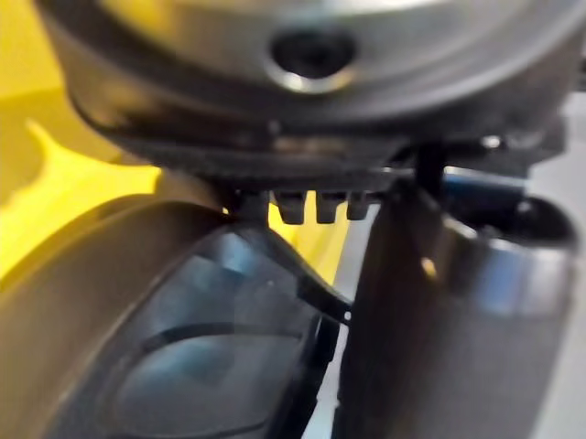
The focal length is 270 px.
[request] Which one's nearer, the spot at pixel (56,75) or the spot at pixel (328,22)? Reply in plain English.
[reply] That would be the spot at pixel (328,22).
[request] Next: the spot at pixel (243,233) or the spot at pixel (521,197), which is closer to the camera? Reply in plain English.
[reply] That would be the spot at pixel (521,197).
[request] From the camera, how far is the spot at pixel (385,398)? A rough figure will do. Reply in plain English.
[reply] Its depth is about 2 in.
